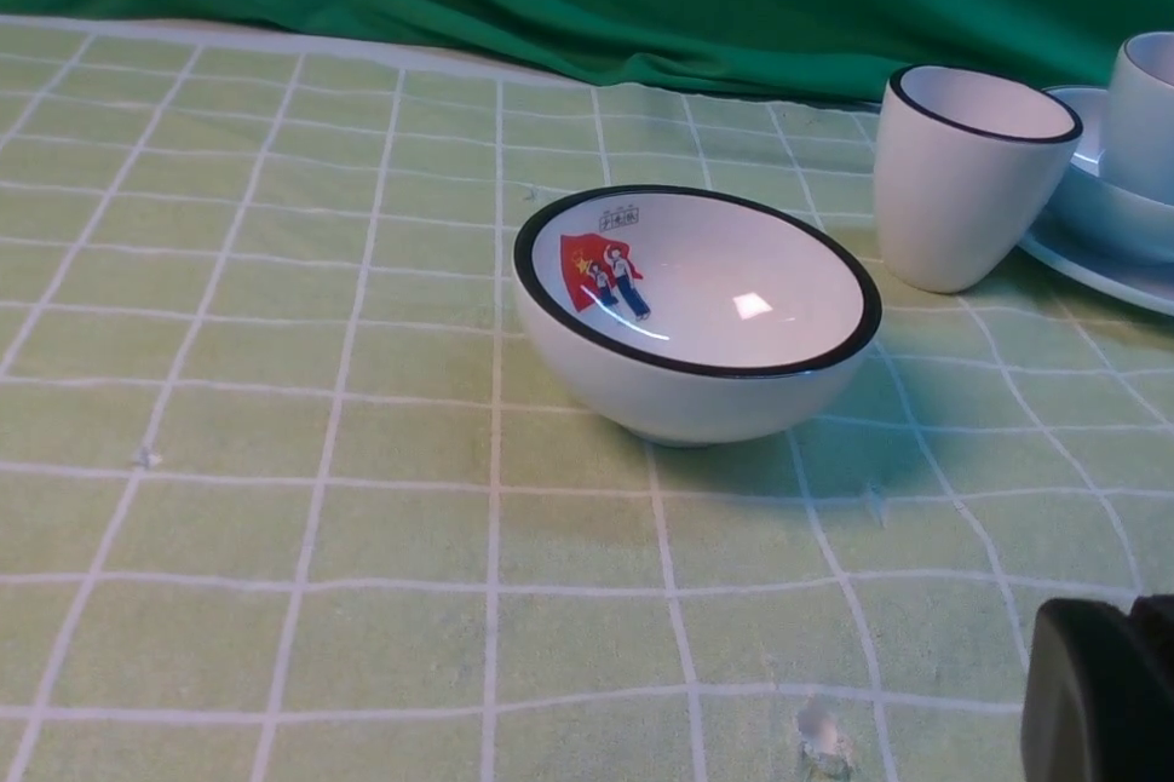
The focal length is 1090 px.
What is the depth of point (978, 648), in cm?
29.2
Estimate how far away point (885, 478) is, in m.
0.345
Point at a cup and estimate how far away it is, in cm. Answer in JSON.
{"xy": [976, 136], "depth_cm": 39.4}
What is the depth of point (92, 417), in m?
0.305
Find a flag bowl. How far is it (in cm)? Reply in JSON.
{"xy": [696, 305], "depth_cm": 37.5}
